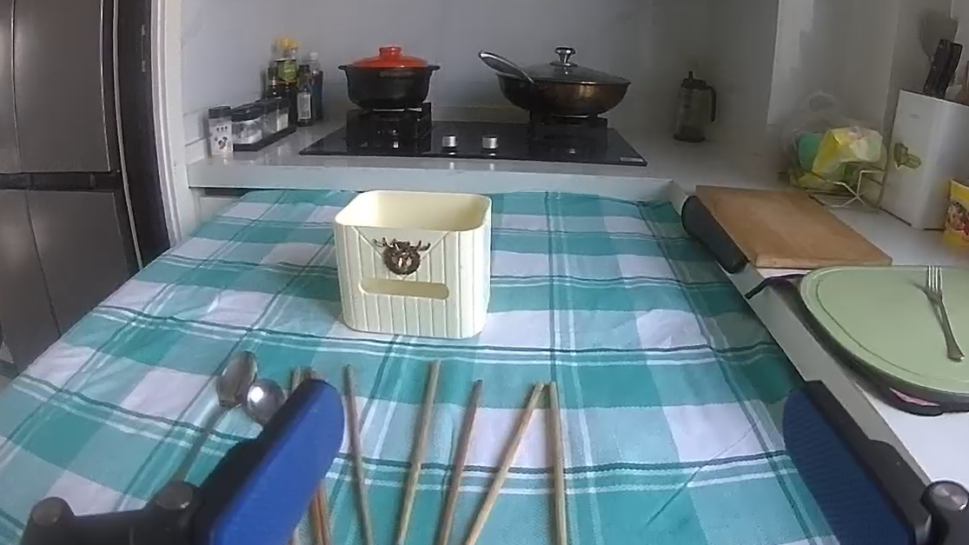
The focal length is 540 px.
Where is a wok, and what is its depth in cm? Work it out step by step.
Pixel: (561, 86)
Edges: (499, 82), (629, 82)
Apparent span = 629 − 499 = 130 px
True span ≈ 29.8 cm
Depth = focal length × true span ÷ apparent span = 540 × 29.8 ÷ 130 = 123.8 cm
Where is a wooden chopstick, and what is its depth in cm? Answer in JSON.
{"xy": [508, 455], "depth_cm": 39.5}
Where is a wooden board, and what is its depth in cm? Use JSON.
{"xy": [779, 228], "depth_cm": 72.4}
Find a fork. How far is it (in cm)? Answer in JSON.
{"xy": [933, 290], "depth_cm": 54.0}
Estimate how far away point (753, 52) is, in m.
1.157
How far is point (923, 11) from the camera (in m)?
0.853
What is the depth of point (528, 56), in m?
1.493
